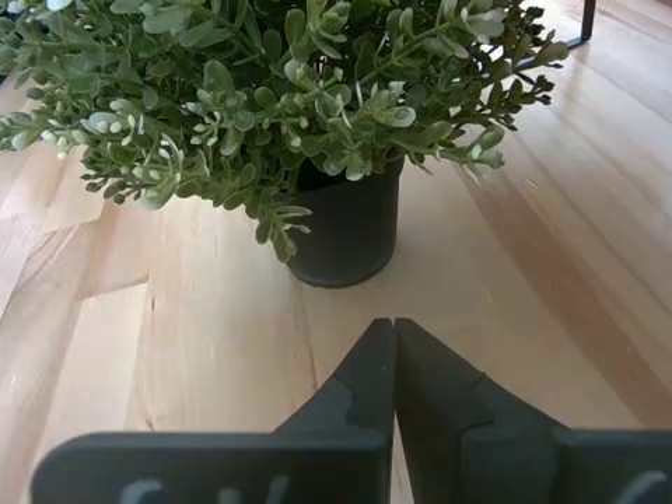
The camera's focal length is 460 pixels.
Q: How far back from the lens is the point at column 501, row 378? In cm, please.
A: Approximately 19.1 cm.
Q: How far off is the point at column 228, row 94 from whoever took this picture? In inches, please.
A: Roughly 4.8 in from the viewpoint.
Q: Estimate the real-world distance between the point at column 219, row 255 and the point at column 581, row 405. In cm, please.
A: Straight line: 20.9 cm.
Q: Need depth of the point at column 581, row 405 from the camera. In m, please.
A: Estimated at 0.177 m.
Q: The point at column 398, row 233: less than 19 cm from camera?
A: Nope.
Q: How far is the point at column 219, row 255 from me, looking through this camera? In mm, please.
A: Looks like 282 mm.
